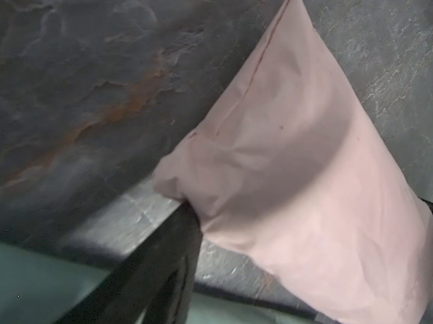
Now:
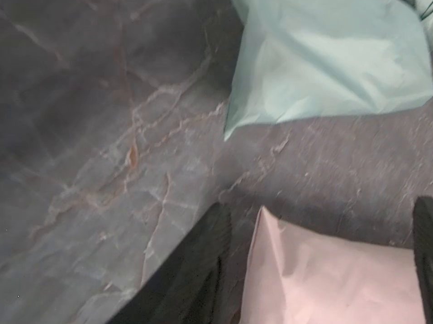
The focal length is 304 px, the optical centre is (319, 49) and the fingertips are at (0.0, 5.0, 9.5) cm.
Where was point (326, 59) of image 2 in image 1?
out of view
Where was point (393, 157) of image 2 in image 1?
[369, 43]
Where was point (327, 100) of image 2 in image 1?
out of view
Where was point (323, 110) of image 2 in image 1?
out of view
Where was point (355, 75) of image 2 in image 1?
out of view
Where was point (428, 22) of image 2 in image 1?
out of view
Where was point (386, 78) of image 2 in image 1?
out of view
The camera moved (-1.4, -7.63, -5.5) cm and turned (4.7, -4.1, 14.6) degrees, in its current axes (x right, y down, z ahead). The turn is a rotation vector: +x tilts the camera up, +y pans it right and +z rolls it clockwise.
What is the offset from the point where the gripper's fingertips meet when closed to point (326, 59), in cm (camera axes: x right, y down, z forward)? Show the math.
Same point in image 1: out of view, so can't triangulate
Depth: about 17.5 cm
Right of the camera = (x - centre x) * depth / focal length = (326 - 319) * 17.5 / 304 = 0.4 cm
Down from the camera = (y - centre y) * depth / focal length = (59 - 49) * 17.5 / 304 = 0.6 cm
From the fingertips = (right, down, depth) - fingertips = (0.4, 0.6, 17.5) - (0.0, 5.0, 9.5) = (0.4, -4.4, 8.0) cm
Between the fingers? no
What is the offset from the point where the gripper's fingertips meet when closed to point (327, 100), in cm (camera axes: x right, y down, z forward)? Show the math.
Same point in image 1: out of view, so can't triangulate
Depth: about 17.6 cm
Right of the camera: about 0.5 cm
Down from the camera: about 2.7 cm
From the fingertips = (right, down, depth) - fingertips = (0.5, 2.7, 17.6) - (0.0, 5.0, 9.5) = (0.5, -2.3, 8.1) cm
Between the fingers? no
